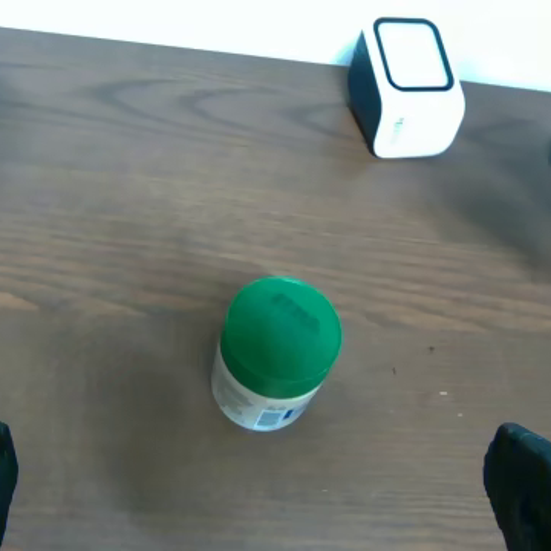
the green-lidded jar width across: 60 millimetres
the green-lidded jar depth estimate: 266 millimetres
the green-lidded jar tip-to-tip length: 97 millimetres
